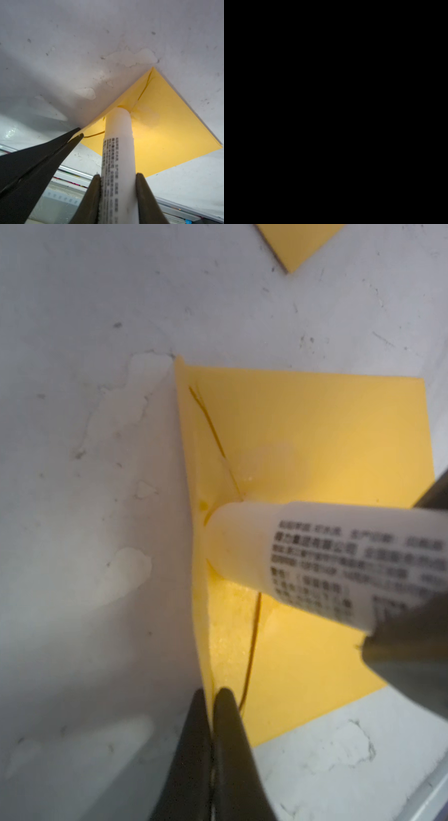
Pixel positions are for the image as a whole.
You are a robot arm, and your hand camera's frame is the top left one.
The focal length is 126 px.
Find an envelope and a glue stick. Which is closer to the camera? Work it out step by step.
Envelope: pixel (172, 126), depth ≈ 11.8 cm
Glue stick: pixel (119, 139), depth ≈ 9.1 cm
Compare the depths: 9.1 < 11.8
Closer: glue stick
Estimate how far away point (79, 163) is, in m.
0.17
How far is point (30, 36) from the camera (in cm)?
8.6
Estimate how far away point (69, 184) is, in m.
0.22
